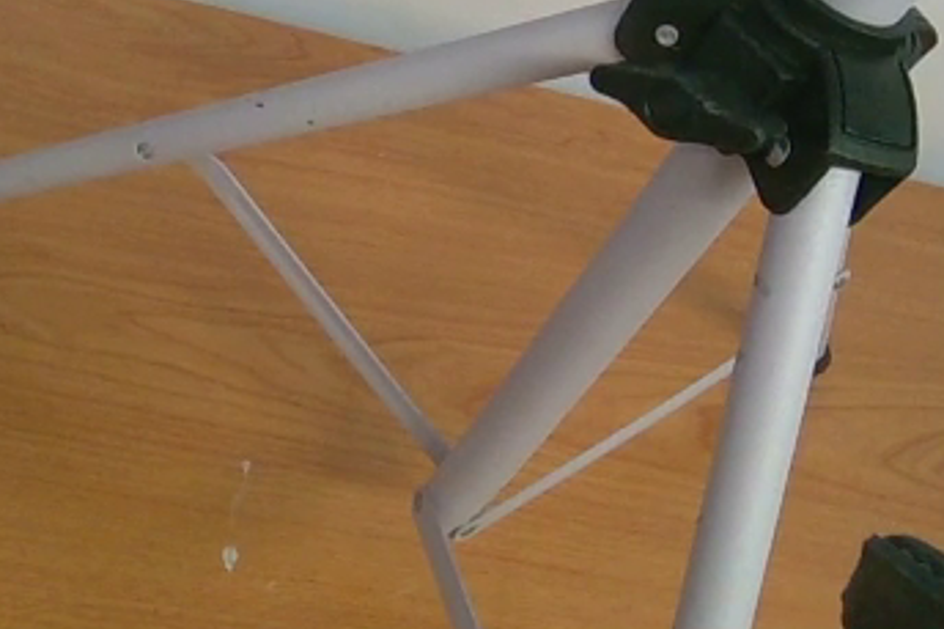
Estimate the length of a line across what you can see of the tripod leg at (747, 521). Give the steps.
Physical span ~ 1.2 cm
Edge pixels: (704, 511), (774, 528)
Span in pixels = sqrt((774 - 704)**2 + (528 - 511)**2) = 72 px
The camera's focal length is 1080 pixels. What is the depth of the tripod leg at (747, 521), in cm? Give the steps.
Distance = focal length * physical span / span in pixels = 1080 * 1.2 / 72 = 18.0 cm
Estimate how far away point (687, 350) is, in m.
0.48
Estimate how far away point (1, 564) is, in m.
0.34
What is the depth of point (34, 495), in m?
0.35
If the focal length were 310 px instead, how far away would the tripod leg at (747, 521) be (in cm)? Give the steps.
Distance = focal length * physical span / span in pixels = 310 * 1.2 / 72 = 5.2 cm
